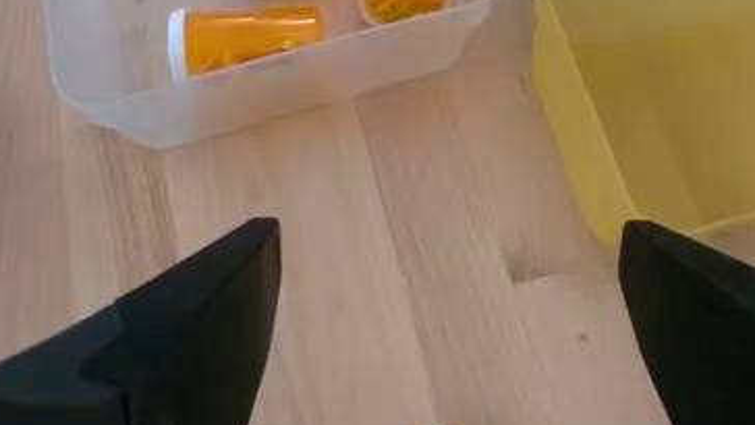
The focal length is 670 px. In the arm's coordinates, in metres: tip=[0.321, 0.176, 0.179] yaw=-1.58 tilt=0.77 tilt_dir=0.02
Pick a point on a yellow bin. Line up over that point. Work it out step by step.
Yellow bin: at (731, 88)
Where the gripper would land: (433, 352)
Offset right in the picture ≈ 0.155 m
Offset up in the picture ≈ 0.127 m
Picture right, in the arm's axes = (cos(yaw), sin(yaw)) = (cos(-1.58), sin(-1.58)) = (-0.009, -1.000)
Picture up, in the arm's axes = (-sin(yaw), cos(yaw)) = (1.000, -0.009)
Move = offset right × picture right + offset up × picture up = 0.155 × (-0.009, -1.000) + 0.127 × (1.000, -0.009) = (0.126, -0.156) m
New position = tip + move = (0.321, 0.176) + (0.126, -0.156) = (0.447, 0.020) m
Length of the move = √(0.126² + (-0.156)²) = 0.201 m
Lined up already (within 0.02 m)? 0.201 ≥ 0.02, so no
